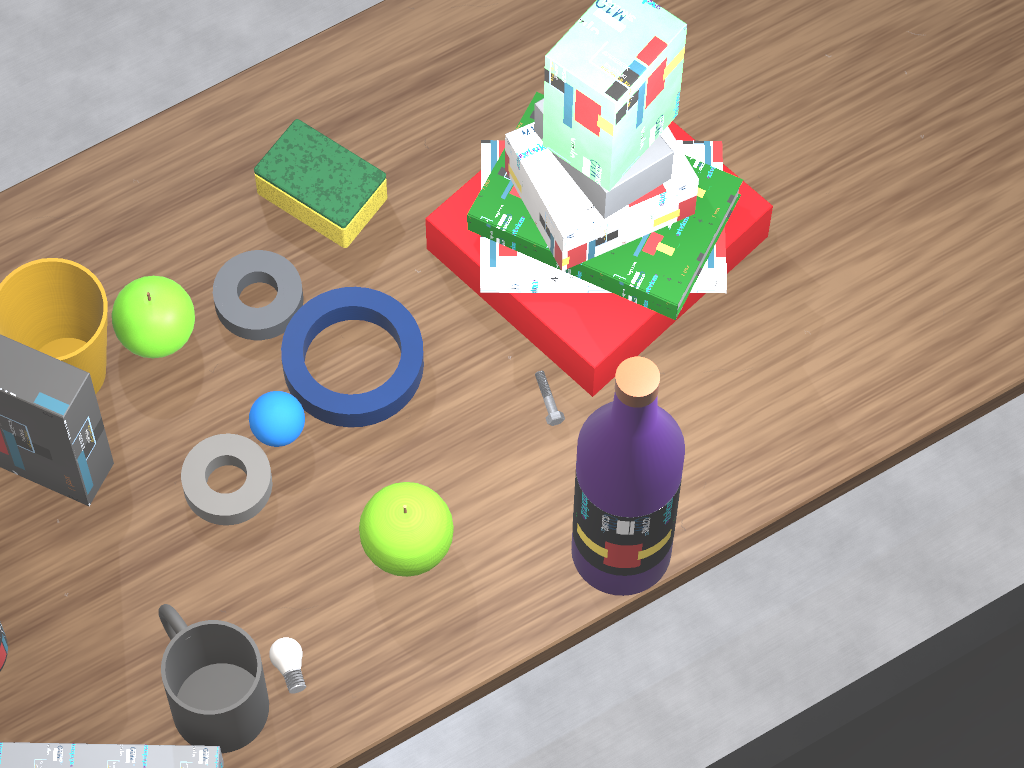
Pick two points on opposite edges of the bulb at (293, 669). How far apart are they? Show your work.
Physical size ≈ 4.1 cm
Edges: (278, 639), (303, 689)
Size in the image = √((303 − 278)² + (689 − 639)²) = 56 px
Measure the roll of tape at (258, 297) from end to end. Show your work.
Physical size ≈ 7.3 cm
Edges: (258, 250), (258, 339)
Size in the image = 339 − 250 = 89 px
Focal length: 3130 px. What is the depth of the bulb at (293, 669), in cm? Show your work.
Depth = focal length × physical size / size in the image = 3130 × 4.1 / 56 = 229.2 cm
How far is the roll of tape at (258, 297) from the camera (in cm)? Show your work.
Depth = focal length × physical size / size in the image = 3130 × 7.3 / 89 = 256.7 cm
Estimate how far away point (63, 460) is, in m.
2.31
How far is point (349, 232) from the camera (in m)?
2.46
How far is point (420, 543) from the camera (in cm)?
230.7
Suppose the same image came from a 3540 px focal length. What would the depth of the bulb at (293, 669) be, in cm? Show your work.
Depth = focal length × physical size / size in the image = 3540 × 4.1 / 56 = 259.2 cm
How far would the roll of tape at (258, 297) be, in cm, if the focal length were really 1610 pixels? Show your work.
Depth = focal length × physical size / size in the image = 1610 × 7.3 / 89 = 132.1 cm
